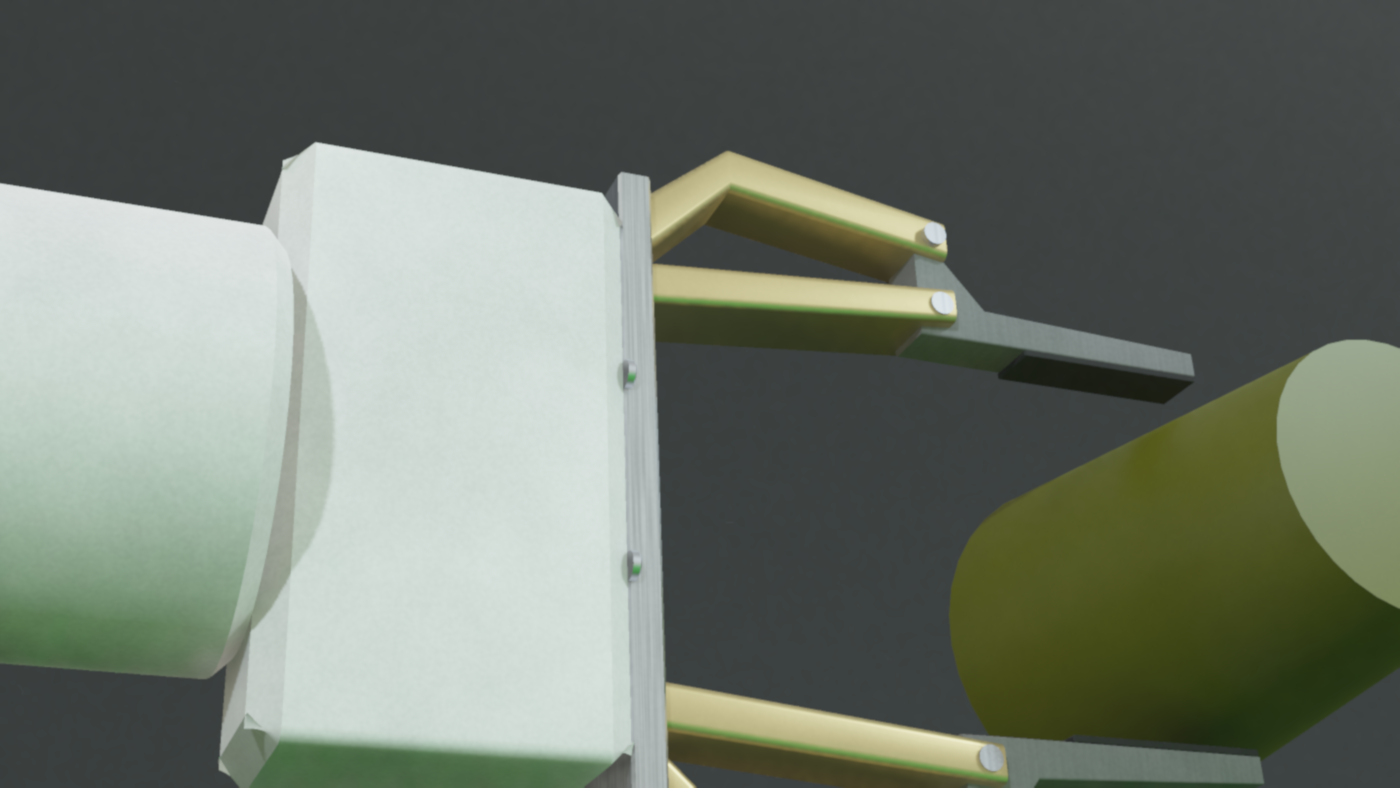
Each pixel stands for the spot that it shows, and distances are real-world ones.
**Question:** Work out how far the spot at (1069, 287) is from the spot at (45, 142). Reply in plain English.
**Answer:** I get 0.679 m.

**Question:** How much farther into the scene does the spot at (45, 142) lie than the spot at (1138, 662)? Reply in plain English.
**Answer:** 0.666 m.

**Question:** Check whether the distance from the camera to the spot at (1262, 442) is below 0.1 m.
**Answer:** No

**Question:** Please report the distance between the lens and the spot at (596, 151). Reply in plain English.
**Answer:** 1.238 m or so.

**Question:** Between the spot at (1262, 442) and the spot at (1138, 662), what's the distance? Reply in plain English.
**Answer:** My estimate is 0.051 m.

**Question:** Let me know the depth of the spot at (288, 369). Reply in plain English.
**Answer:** It's roughly 0.272 m from the lens.

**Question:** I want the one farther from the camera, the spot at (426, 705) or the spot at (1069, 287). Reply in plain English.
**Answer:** The spot at (1069, 287), it's more distant.

